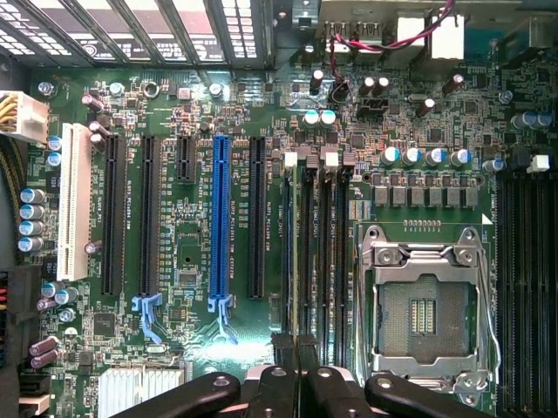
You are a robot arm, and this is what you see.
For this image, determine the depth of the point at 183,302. approx. 0.197 m
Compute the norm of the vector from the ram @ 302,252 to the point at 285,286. approx. 0.022 m
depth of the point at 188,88 approx. 0.201 m
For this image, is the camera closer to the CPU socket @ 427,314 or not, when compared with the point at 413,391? no
